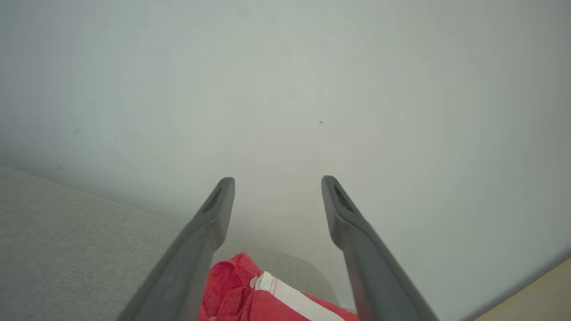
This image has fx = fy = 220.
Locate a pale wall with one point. x=312, y=89
